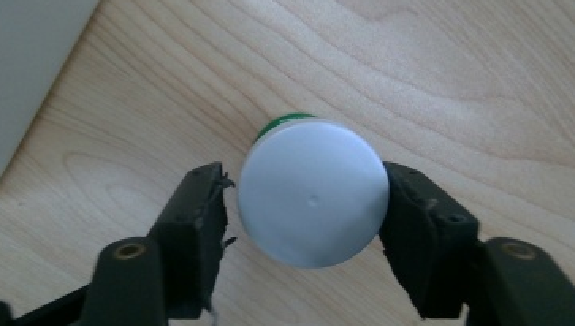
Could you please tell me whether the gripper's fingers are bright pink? No, the gripper's fingers are black.
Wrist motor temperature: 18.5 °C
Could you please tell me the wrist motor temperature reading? 18.5 °C
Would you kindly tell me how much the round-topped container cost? I can't tell from the photo.
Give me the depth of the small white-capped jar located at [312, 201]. 0.088m
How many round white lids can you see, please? One.
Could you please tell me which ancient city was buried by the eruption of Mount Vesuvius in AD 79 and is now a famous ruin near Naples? Pompeii.
